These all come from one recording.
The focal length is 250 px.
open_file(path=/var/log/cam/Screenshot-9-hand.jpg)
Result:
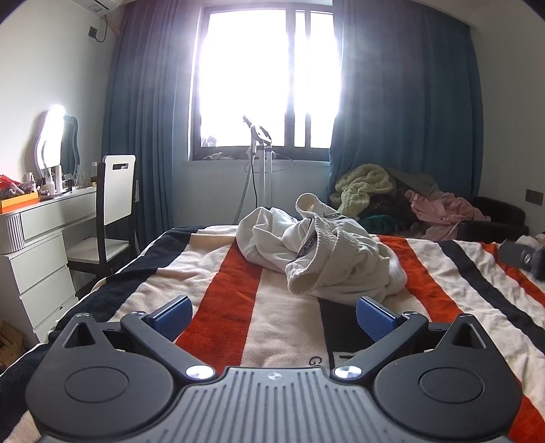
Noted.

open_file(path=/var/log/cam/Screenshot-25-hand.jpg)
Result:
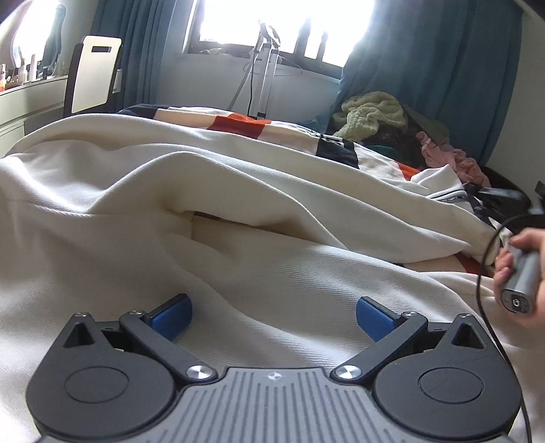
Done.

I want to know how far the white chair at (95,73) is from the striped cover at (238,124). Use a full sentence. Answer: The distance separating the white chair at (95,73) and the striped cover at (238,124) is roughly 0.95 m.
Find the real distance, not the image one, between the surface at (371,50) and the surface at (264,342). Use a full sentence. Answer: The vector from the surface at (371,50) to the surface at (264,342) has a length of 1.67 m.
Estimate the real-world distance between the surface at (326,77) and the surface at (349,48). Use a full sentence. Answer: Measured point to point, the surface at (326,77) and the surface at (349,48) are 0.32 m apart.
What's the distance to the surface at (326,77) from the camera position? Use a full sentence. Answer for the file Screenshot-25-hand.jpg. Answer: From the lens, the surface at (326,77) is about 1.36 m away.
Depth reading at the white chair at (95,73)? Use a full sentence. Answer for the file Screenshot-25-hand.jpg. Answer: Along the camera's viewing axis, the white chair at (95,73) is 0.75 m out.
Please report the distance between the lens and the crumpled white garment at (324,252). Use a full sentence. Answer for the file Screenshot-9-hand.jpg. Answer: The depth of the crumpled white garment at (324,252) is 0.42 m.
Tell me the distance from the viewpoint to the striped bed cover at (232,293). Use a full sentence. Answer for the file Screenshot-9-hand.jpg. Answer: The striped bed cover at (232,293) has a depth from the camera of 0.45 m.
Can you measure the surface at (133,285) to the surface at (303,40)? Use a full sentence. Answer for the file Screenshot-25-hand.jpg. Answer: A straight line from the surface at (133,285) to the surface at (303,40) would be 1.82 m long.
